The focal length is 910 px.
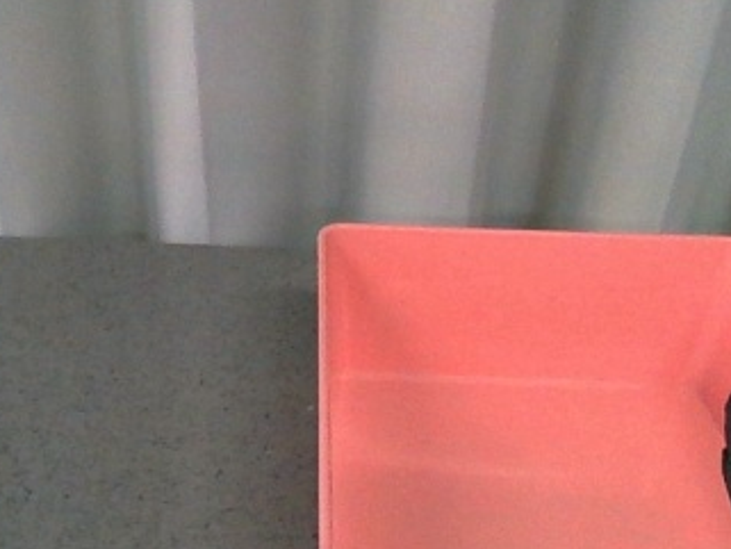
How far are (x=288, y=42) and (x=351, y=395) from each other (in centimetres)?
24.2

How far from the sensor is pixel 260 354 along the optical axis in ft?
1.877

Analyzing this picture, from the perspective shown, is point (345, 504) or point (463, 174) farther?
point (463, 174)

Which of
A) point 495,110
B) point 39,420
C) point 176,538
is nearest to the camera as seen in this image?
point 176,538

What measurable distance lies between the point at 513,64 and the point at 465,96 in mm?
41

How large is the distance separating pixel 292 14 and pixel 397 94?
0.299 ft

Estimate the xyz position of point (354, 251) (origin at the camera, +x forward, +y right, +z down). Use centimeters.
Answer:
(52.1, -0.7, -1.4)

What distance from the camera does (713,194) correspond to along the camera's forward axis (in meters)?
0.701

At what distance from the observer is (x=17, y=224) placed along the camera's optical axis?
67.1 cm

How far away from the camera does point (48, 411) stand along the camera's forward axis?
0.514 metres

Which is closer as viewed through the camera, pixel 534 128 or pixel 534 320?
pixel 534 320

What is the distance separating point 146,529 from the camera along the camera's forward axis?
0.453m

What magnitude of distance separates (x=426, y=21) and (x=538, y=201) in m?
0.185

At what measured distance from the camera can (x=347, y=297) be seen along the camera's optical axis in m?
0.537

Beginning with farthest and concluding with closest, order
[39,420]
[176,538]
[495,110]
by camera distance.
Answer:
[495,110] > [39,420] > [176,538]

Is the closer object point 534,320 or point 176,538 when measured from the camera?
point 176,538

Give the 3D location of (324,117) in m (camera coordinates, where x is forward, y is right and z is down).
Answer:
(0.648, -0.030, -0.113)

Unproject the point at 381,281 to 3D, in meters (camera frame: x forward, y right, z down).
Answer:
(0.531, 0.008, 0.003)

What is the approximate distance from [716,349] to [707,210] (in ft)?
0.625

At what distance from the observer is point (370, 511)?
18.67 inches

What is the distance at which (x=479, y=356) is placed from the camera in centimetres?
56.2

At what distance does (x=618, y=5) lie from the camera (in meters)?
0.609

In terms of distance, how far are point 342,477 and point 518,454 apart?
3.87 inches
